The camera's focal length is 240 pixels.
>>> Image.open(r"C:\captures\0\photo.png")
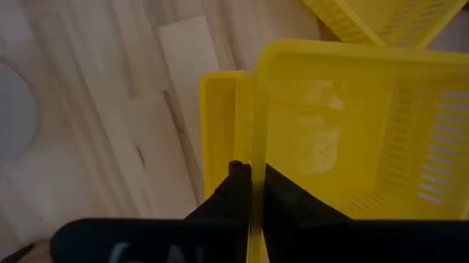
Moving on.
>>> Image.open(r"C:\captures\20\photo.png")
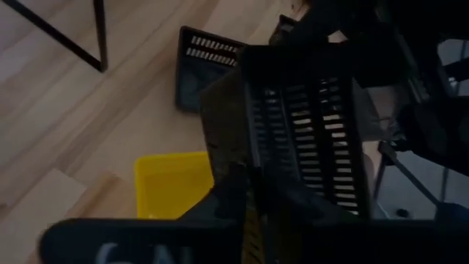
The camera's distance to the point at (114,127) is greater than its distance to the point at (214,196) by 9 in.
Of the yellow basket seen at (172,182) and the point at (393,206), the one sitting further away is the point at (393,206).
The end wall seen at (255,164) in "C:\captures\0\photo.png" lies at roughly 3 in from the camera.
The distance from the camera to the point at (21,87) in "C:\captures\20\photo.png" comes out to 10 in.
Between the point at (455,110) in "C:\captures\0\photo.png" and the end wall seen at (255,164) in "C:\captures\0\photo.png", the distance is 6 in.
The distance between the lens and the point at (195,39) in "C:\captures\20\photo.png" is 13 in.
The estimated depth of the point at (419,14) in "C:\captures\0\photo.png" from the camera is 7 in.
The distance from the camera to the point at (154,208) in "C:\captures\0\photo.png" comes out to 9 in.
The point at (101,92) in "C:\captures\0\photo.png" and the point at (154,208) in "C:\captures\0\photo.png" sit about 5 in from each other.
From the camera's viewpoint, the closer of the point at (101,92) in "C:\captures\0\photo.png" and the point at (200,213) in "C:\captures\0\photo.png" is the point at (200,213) in "C:\captures\0\photo.png".
